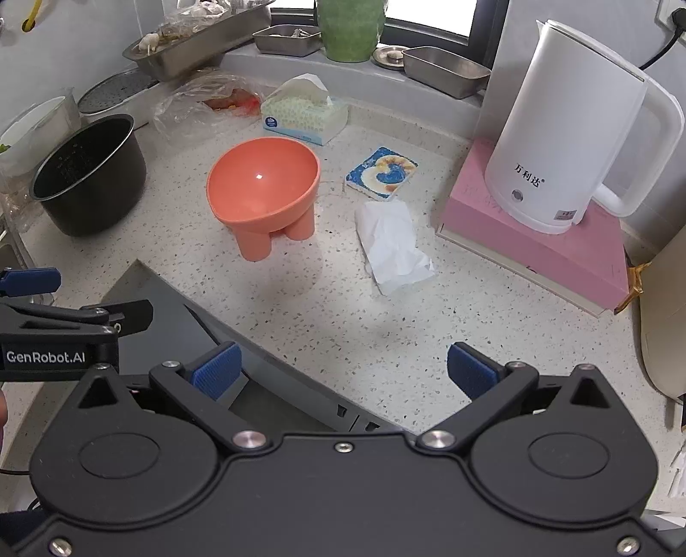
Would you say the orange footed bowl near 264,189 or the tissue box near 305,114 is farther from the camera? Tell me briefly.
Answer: I think the tissue box.
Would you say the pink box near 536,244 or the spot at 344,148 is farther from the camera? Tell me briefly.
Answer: I think the spot at 344,148.
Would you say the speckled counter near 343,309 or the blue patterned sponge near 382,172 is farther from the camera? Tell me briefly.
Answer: I think the blue patterned sponge.
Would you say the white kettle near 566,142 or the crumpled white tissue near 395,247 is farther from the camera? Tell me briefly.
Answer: I think the crumpled white tissue.
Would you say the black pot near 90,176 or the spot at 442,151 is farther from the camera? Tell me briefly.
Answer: I think the spot at 442,151.
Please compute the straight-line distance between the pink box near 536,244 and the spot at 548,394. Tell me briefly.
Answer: Just about 284 millimeters.
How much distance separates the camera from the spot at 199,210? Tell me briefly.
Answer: About 406 millimeters from the camera.
